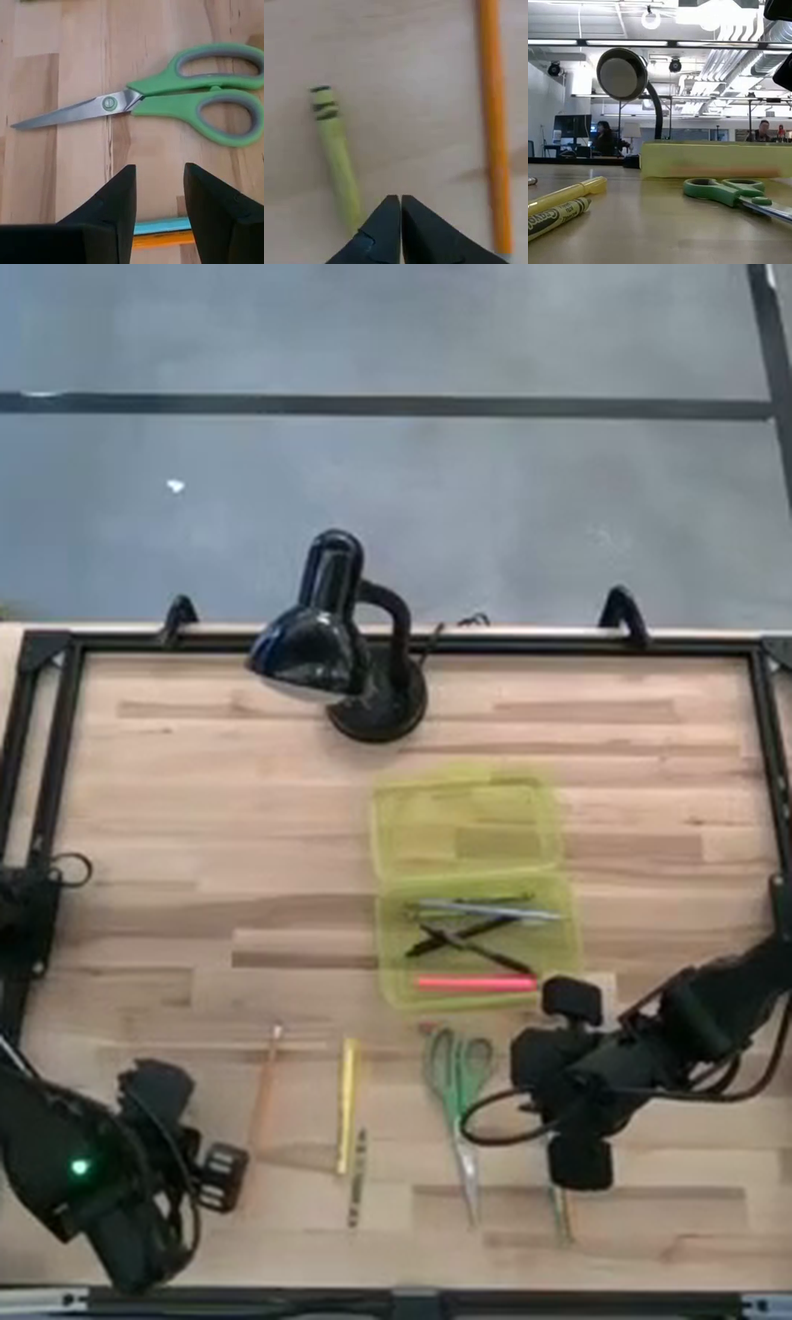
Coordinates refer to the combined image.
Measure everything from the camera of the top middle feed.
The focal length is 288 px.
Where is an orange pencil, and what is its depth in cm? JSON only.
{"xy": [493, 123], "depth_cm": 13.4}
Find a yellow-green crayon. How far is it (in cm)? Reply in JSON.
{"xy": [336, 152], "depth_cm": 12.3}
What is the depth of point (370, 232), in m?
0.074
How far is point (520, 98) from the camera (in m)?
0.136
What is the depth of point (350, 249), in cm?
6.5
